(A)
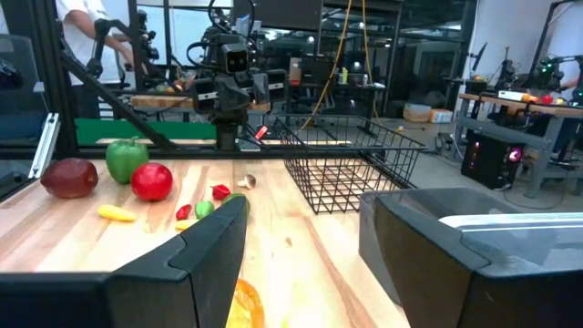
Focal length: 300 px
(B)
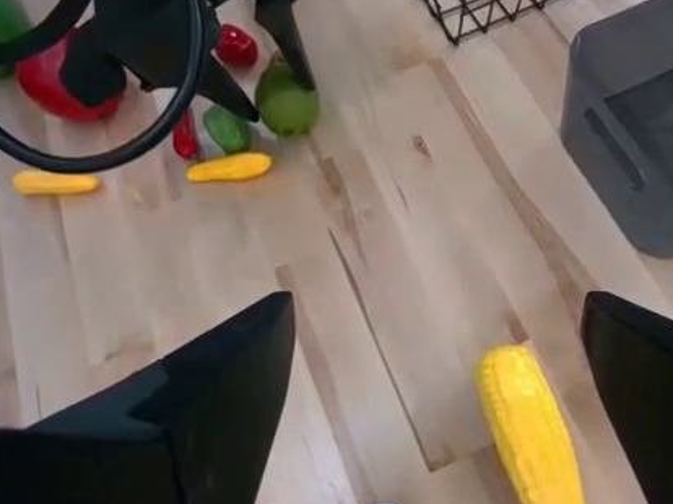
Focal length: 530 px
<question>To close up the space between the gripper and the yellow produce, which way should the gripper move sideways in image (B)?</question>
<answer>right</answer>
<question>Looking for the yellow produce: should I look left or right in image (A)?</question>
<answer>left</answer>
